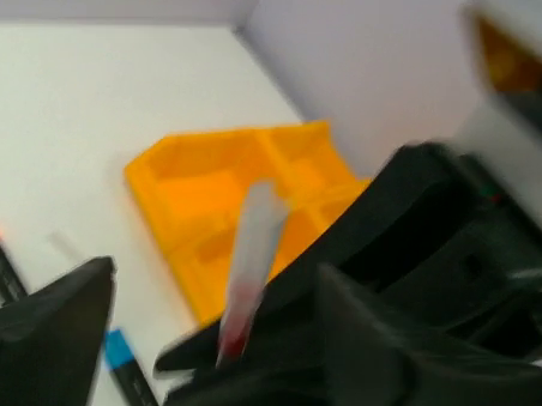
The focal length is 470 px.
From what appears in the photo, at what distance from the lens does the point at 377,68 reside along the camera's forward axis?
765 millimetres

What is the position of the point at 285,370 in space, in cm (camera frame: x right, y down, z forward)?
(0.5, 5.6, 15.6)

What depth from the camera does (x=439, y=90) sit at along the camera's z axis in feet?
2.321

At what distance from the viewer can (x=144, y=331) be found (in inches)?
18.00

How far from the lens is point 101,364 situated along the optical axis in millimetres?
415

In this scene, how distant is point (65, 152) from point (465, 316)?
0.508m

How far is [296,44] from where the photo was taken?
856 millimetres

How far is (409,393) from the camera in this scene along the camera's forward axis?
69mm

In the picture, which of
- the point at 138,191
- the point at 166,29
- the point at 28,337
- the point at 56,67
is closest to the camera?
the point at 28,337

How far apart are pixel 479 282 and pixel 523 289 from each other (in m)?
0.011

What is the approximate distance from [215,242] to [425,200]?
14.46 inches

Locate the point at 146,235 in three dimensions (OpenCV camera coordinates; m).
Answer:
(-0.141, 0.037, 0.525)

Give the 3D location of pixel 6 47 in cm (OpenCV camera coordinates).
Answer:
(-34.0, -20.1, 58.2)

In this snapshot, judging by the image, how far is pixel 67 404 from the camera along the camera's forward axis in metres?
0.104

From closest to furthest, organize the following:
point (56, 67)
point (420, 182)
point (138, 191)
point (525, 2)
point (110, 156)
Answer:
point (525, 2)
point (420, 182)
point (138, 191)
point (110, 156)
point (56, 67)

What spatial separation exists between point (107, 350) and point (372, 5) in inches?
24.71

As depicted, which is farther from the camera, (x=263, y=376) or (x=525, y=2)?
(x=263, y=376)

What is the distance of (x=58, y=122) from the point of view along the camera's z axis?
21.86 inches

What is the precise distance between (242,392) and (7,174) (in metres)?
0.430

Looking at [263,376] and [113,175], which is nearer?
[263,376]

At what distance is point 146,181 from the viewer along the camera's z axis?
20.43 inches

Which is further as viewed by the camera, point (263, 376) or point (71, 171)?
point (71, 171)

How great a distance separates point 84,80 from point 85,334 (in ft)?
1.890
